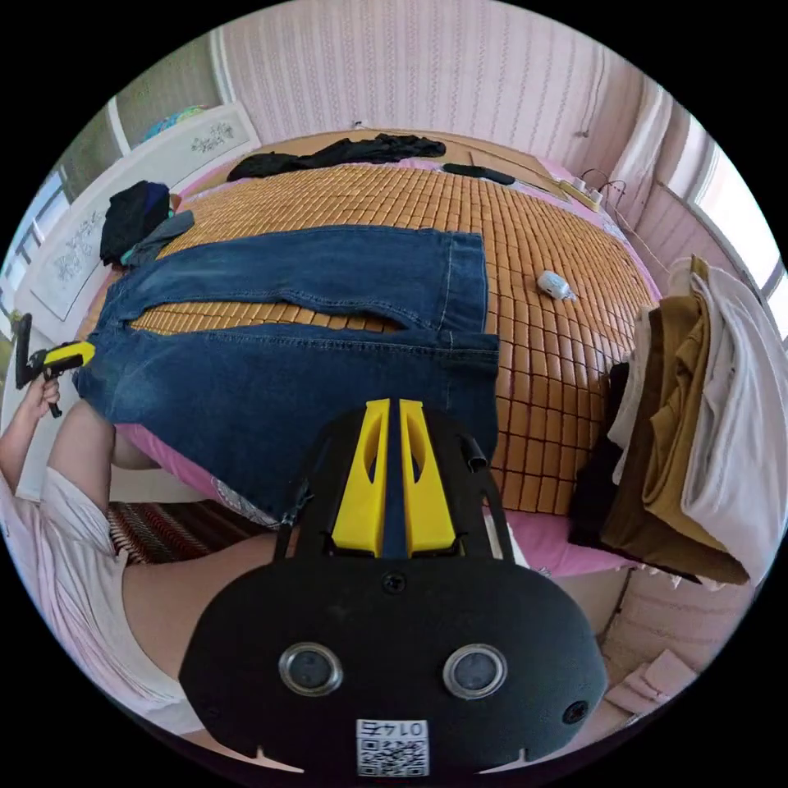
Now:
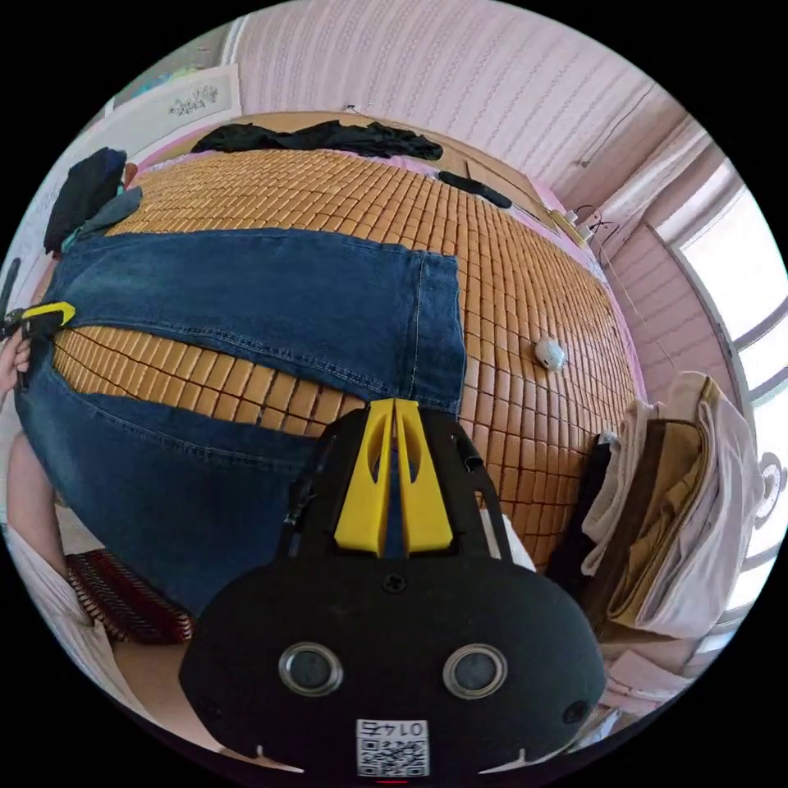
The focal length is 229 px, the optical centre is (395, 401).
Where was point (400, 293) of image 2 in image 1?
[411, 251]
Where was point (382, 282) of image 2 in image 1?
[396, 246]
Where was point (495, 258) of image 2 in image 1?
[496, 221]
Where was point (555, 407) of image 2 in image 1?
[564, 329]
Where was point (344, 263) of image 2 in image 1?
[366, 238]
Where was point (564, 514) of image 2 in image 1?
[589, 428]
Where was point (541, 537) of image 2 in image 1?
[565, 447]
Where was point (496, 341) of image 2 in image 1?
[497, 278]
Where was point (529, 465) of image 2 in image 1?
[539, 373]
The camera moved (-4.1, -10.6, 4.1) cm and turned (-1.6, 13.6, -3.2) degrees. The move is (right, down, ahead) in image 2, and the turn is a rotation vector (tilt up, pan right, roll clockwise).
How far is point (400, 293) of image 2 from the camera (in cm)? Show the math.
Same point in image 1: (411, 251)
Lens distortion: too large to triangulate
Depth: about 25.7 cm
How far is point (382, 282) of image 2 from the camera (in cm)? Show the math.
Same point in image 1: (396, 246)
Lens distortion: too large to triangulate
Depth: about 25.6 cm
